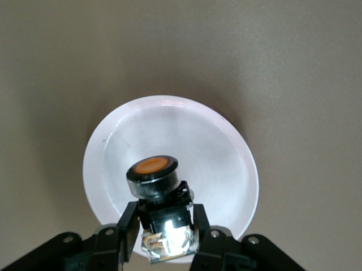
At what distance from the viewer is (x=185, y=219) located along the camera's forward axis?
14.2cm

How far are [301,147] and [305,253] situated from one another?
0.399 feet

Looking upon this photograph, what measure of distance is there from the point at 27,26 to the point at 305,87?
0.292m

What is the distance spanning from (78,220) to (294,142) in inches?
10.85

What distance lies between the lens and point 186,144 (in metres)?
0.229

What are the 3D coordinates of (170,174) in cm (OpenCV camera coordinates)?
(-0.7, 2.4, 13.9)

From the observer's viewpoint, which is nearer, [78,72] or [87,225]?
[78,72]

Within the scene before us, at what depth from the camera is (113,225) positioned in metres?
0.123

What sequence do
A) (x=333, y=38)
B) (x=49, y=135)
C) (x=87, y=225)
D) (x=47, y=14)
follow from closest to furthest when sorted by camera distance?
(x=333, y=38)
(x=47, y=14)
(x=49, y=135)
(x=87, y=225)

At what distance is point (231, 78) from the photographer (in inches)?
8.26

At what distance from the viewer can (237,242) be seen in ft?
0.382

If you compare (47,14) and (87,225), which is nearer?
(47,14)

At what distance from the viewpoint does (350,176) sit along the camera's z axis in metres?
0.211

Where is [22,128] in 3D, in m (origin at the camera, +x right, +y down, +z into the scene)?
(-0.197, -0.009, 0.267)

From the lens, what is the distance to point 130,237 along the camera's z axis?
5.14 inches

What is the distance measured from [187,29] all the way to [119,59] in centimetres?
7.6

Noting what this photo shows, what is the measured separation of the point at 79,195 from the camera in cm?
27.4
